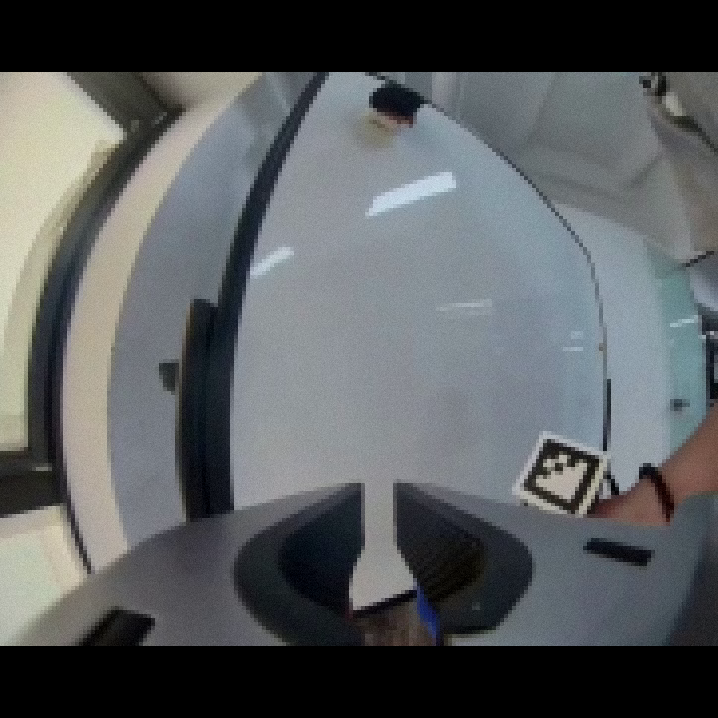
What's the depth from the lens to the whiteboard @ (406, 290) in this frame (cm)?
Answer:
23.5
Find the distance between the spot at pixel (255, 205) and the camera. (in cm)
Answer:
18.4
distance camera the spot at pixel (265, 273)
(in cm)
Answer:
18.4
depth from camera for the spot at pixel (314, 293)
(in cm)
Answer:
19.9
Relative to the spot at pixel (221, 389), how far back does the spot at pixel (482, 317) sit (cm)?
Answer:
11.9
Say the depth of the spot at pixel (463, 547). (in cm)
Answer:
5.1
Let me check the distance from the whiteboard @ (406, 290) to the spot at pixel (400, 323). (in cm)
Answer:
3.9
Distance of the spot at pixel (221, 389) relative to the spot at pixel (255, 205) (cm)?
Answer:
17.0
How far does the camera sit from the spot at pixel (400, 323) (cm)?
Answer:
22.9
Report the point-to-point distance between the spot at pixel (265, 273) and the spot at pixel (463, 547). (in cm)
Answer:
22.1
